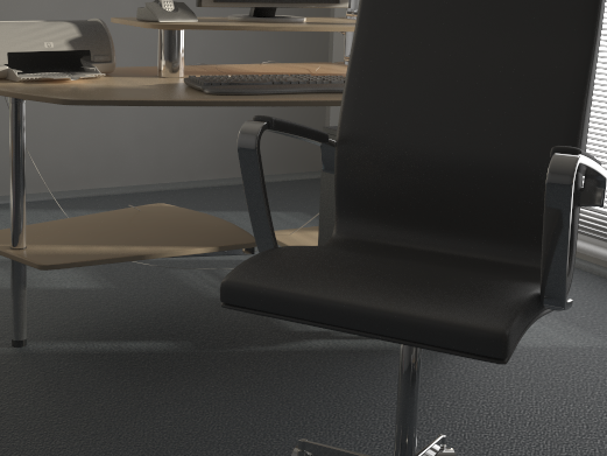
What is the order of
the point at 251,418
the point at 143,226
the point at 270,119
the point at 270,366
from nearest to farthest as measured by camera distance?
the point at 270,119 → the point at 251,418 → the point at 270,366 → the point at 143,226

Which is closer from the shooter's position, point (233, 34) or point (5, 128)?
point (5, 128)

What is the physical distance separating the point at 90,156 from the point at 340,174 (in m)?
2.71

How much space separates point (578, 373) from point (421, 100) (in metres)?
1.15

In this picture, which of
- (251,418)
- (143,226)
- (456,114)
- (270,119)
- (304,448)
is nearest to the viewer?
(270,119)

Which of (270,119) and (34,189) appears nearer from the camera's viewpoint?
(270,119)

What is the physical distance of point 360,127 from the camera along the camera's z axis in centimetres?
213

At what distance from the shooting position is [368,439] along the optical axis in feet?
7.98

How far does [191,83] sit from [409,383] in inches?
43.0

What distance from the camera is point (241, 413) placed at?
2.52 m

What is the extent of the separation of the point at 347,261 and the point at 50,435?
0.91 m

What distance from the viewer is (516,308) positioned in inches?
65.1

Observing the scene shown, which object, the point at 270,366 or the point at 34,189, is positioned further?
the point at 34,189

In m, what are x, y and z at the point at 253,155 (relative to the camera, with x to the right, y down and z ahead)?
(-0.09, -0.13, 1.85)

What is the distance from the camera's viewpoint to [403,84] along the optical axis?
211 centimetres

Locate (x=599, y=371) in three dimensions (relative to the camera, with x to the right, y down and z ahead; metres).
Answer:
(0.79, 0.38, 2.93)

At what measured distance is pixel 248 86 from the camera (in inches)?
105

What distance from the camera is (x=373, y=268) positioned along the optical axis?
1.82 meters

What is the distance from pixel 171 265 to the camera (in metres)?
3.68

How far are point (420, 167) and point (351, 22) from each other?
4.15 feet

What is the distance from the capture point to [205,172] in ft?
16.4

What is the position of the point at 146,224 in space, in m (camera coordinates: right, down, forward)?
(-0.47, -0.01, 3.10)

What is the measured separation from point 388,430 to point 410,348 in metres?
0.57
